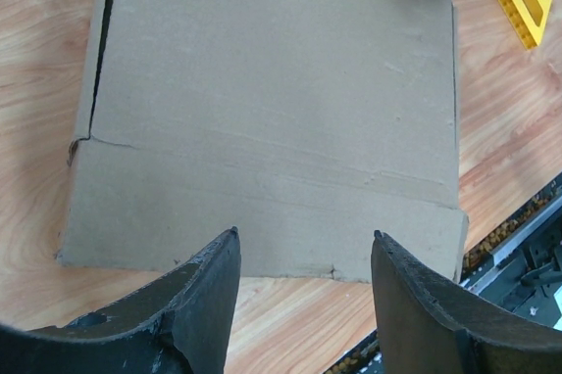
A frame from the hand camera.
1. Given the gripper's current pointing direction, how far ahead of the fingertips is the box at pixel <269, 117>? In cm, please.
10.7
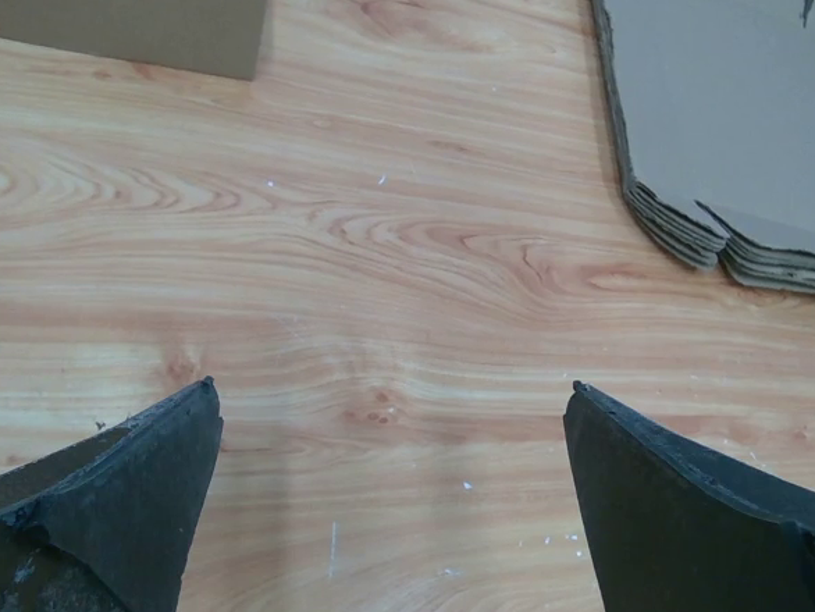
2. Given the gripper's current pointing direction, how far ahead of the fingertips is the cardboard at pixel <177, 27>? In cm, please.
22.6
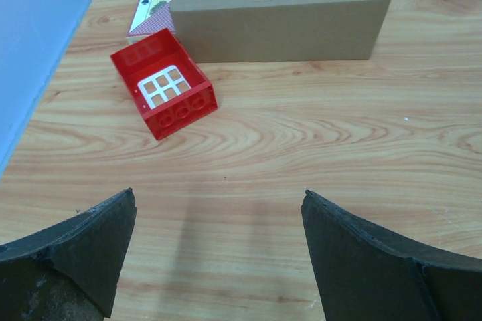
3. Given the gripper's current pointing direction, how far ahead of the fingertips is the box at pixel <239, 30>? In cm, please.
17.6
